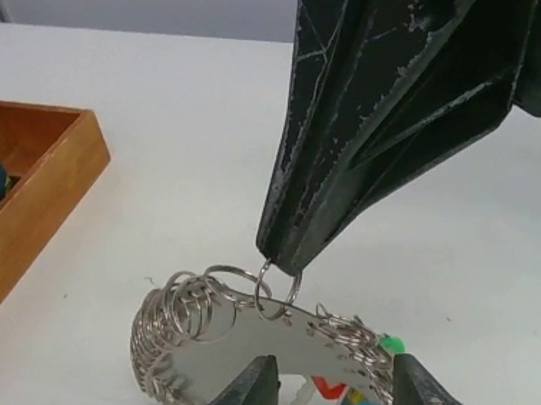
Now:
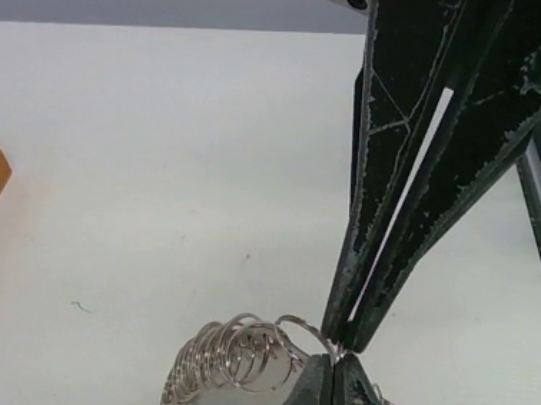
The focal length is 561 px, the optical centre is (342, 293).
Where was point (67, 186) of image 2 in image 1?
[157, 175]
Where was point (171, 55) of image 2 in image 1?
[266, 65]
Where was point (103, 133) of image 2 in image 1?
[195, 131]
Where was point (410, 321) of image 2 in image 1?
[465, 328]
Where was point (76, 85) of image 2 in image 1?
[177, 87]
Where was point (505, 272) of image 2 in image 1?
out of view
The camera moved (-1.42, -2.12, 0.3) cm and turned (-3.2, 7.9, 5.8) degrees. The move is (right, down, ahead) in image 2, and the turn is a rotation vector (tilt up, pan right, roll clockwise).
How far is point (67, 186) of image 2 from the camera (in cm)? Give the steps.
Match in image 1: (157, 175)
Lens distortion: small
Corrected for the turn = (157, 175) rotated by (3.2, -7.9, -5.8) degrees = (50, 159)
Shift in y = 159 - 186 = -27 px
Pixels from centre = 159 - 293 = -134 px
Depth = (focal length * move down - pixels from centre * move ahead) / shift = (561 * (-2.12) - (-134) * 0.3) / (-27) = (-1189.32 - (-40.2)) / (-27) = -1149.12 / (-27) = 42.6 cm
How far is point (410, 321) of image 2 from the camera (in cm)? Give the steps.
Match in image 1: (465, 328)
Lens distortion: small
Corrected for the turn = (465, 328) rotated by (3.2, -7.9, -5.8) degrees = (387, 288)
Shift in y = 288 - 321 = -33 px
Pixels from centre = 288 - 293 = -5 px
Depth = (focal length * move down - pixels from centre * move ahead) / shift = (561 * (-2.12) - (-5) * 0.3) / (-33) = (-1189.32 - (-1.5)) / (-33) = -1187.82 / (-33) = 36.0 cm
